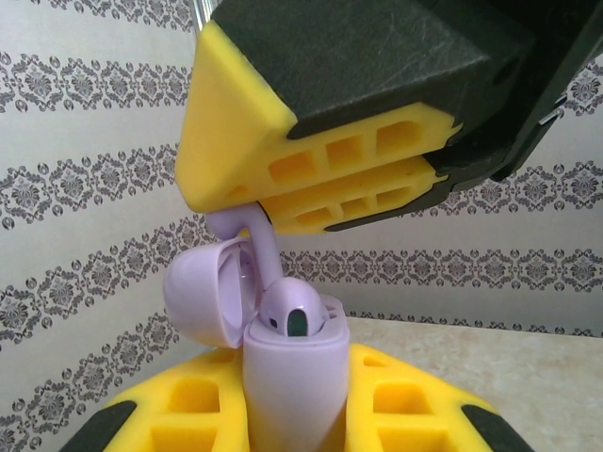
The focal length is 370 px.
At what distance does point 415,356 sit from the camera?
547 mm

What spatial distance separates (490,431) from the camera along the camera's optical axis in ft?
0.194

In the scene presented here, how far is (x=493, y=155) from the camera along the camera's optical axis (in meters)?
0.093

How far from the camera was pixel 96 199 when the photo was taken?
0.536m

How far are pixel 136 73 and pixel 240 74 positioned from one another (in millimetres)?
626

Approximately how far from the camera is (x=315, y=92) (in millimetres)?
65

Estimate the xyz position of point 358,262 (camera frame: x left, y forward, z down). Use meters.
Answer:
(-0.125, 0.736, 0.066)

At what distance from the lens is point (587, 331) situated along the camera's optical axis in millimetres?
575

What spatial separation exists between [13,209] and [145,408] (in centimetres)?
49.7

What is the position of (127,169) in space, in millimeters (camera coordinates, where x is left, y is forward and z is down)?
(264, 582, -95)

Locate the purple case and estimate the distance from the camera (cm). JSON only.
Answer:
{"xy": [287, 386], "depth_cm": 6.7}

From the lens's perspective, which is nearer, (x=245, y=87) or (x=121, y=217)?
(x=245, y=87)

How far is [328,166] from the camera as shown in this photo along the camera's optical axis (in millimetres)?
80

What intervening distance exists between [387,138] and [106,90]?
1.956 feet

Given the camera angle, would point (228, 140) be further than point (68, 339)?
No

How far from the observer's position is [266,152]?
7.1 centimetres

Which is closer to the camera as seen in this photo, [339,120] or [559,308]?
[339,120]

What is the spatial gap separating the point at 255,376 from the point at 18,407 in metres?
0.527
